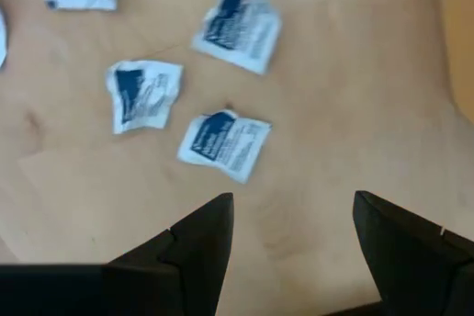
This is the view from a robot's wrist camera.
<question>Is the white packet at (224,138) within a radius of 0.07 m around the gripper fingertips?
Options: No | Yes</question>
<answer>No</answer>
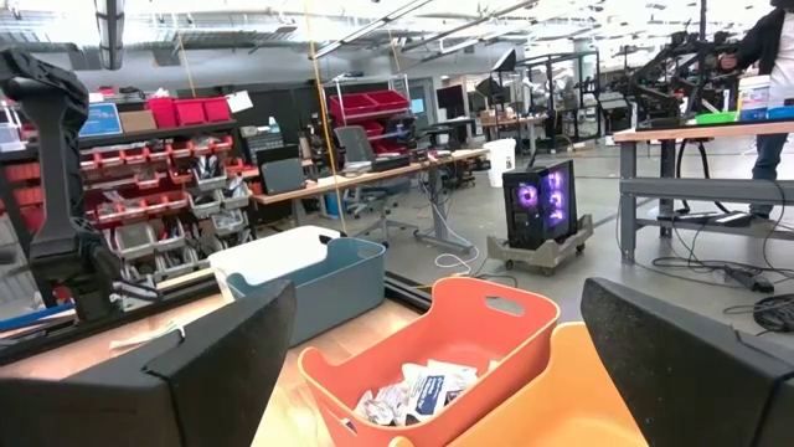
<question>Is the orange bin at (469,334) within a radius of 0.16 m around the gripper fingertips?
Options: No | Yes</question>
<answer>No</answer>
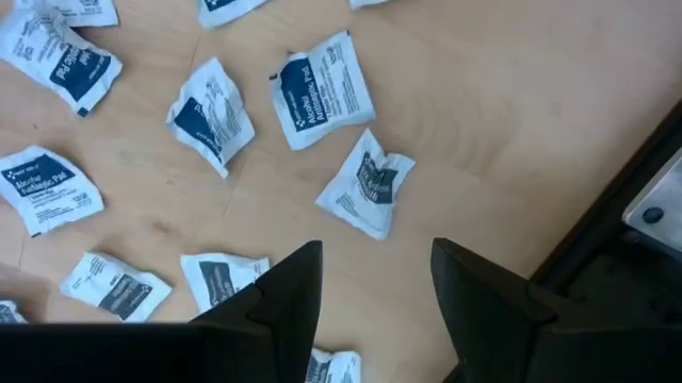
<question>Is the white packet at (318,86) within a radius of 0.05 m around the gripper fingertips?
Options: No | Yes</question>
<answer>No</answer>
